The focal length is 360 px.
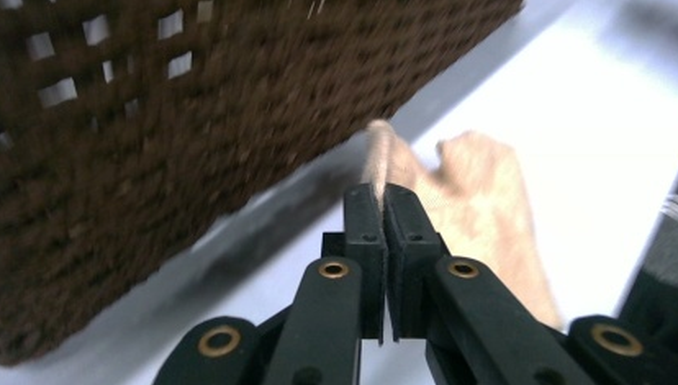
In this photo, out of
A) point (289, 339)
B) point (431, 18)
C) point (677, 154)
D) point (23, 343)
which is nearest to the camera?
point (289, 339)

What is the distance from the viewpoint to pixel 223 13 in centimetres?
9.4

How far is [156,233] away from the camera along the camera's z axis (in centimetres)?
12.7

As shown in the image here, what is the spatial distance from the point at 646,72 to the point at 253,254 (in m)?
0.31

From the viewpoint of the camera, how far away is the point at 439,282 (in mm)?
69

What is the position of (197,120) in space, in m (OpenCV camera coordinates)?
(-0.044, -0.022, 0.109)

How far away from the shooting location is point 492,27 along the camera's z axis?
0.864 ft

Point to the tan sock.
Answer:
(485, 212)

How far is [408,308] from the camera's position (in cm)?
7.9

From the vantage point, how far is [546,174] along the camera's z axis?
0.636 ft

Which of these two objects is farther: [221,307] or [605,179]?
[605,179]

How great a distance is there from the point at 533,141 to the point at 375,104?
9.8 cm

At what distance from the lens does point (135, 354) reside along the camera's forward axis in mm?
126

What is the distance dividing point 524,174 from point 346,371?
0.18 meters

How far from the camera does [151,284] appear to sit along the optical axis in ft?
0.46

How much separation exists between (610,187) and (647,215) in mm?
21

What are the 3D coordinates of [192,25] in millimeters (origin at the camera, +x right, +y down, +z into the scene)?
(-37, -43, 89)

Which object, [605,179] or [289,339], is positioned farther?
[605,179]
